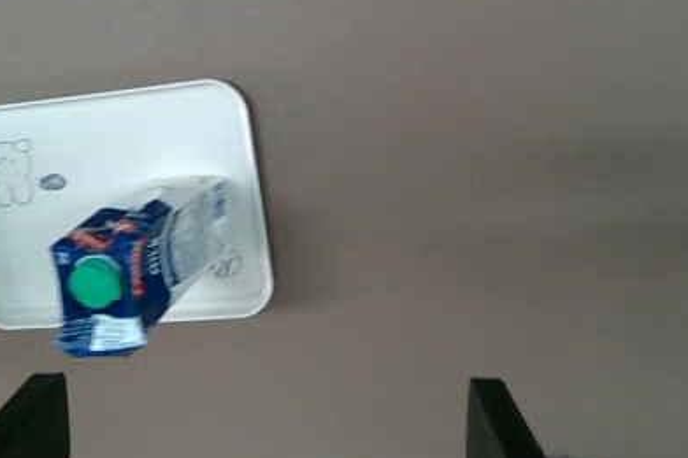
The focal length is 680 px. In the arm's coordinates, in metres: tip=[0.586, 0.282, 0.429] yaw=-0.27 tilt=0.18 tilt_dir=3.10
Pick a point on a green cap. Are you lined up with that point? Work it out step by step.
Green cap: at (95, 278)
Going straight down, the gripper lands at: (391, 139)
Error right in the picture ~ -0.179 m
Error up in the picture ~ -0.065 m
Picture right, in the arm's axes = (cos(yaw), sin(yaw)) = (cos(-0.27), sin(-0.27)) = (0.964, -0.267)
Picture up, in the arm's axes = (-sin(yaw), cos(yaw)) = (0.267, 0.964)
Move = error right * picture right + error up * picture up = -0.179 * (0.964, -0.267) + (-0.065) * (0.267, 0.964) = (-0.190, -0.015) m
Goal = tip + move = (0.586, 0.282) + (-0.190, -0.015) = (0.396, 0.267) m
Length of the move = sqrt((-0.190)**2 + (-0.015)**2) = 0.191 m
Lined up (within 0.02 m)? 0.191 >= 0.02, so no
